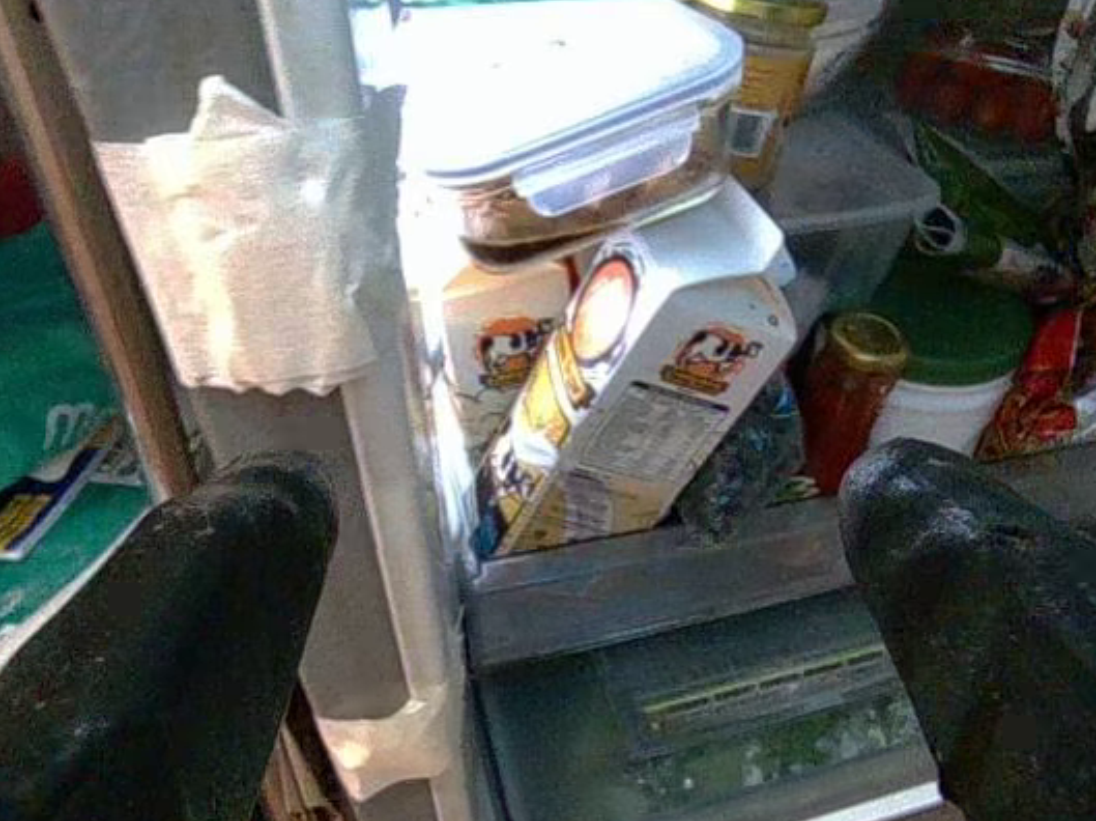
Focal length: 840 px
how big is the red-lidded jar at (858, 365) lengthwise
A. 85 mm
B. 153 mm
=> A.
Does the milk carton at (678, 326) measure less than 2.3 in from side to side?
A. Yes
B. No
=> B.
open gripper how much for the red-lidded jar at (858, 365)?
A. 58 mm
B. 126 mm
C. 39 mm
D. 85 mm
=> C.
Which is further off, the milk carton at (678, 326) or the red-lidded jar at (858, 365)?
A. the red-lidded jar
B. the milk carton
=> A.
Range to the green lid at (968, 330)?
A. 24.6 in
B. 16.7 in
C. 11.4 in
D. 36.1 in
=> B.
